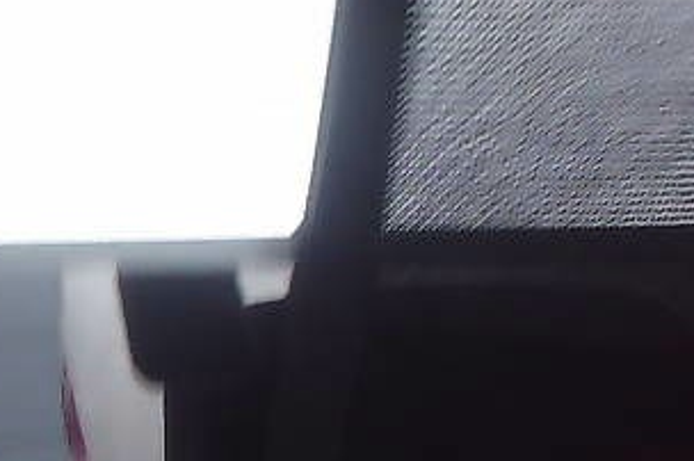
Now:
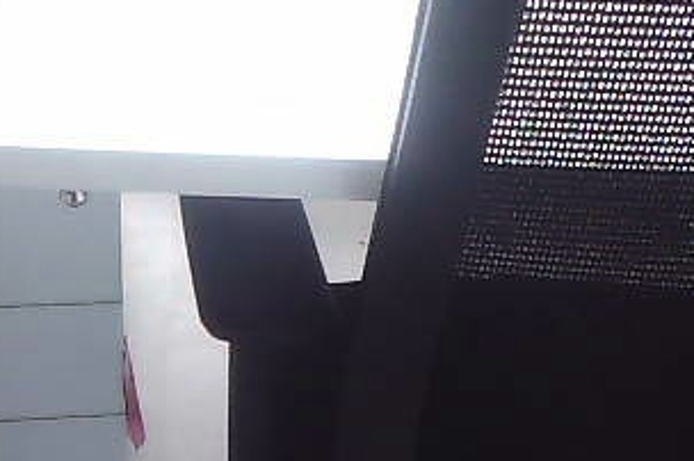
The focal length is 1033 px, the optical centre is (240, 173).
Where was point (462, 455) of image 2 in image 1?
out of view
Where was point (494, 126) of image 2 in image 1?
[386, 213]
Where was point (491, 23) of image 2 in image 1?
[377, 131]
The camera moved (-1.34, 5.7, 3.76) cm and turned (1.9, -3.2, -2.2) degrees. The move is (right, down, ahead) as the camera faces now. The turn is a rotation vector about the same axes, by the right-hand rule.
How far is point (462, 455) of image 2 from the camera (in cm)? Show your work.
Match in image 1: out of view, so can't triangulate
Depth by eye: about 56.4 cm
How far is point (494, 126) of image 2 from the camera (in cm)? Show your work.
Match in image 1: (386, 213)
Lens distortion: small
Without the rotation = (386, 213) rotated by (-1.9, 3.2, 2.2) degrees = (443, 255)
Parallax in y = 255 - 126 = 129 px
Pixels from centre = 255 - 173 = 82 px
Depth = (focal length * move down - pixels from centre * move ahead) / parallax = (1033 * 5.7 - 82 * 3.76) / 129 = (5888.1 - 308.32) / 129 = 5579.78 / 129 = 43.3 cm
